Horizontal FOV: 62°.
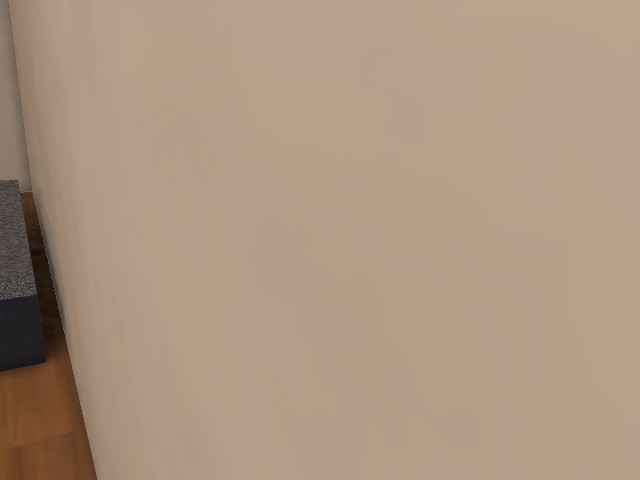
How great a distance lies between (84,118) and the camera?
0.505m

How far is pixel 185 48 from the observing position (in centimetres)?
21.3

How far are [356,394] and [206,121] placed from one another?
0.121 m

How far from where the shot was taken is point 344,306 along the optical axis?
0.130 metres

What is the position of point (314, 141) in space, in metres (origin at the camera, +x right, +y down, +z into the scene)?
(-0.001, -0.025, 0.133)

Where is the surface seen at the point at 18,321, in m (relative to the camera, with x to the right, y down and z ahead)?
(-0.659, 0.178, 1.160)

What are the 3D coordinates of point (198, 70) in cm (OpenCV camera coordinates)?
(-4.6, -6.5, 20.3)

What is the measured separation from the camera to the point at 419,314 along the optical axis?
0.345ft

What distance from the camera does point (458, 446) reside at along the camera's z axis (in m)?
0.100

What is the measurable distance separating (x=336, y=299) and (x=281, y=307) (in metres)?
0.034

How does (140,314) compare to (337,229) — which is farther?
(140,314)

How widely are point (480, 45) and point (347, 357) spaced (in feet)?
0.259

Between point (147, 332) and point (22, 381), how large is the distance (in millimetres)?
997

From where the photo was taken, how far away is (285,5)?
0.137 m

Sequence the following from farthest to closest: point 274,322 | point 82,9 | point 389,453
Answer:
point 82,9
point 274,322
point 389,453

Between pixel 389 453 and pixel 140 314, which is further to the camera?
pixel 140 314

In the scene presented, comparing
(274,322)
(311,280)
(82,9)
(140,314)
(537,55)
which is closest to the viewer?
(537,55)

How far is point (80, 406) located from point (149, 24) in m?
1.053

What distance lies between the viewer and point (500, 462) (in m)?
0.091

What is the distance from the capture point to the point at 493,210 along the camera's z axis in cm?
8.6

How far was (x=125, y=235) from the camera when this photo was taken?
0.388 meters

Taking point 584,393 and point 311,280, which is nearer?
point 584,393

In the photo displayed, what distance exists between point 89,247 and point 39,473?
1.923 feet
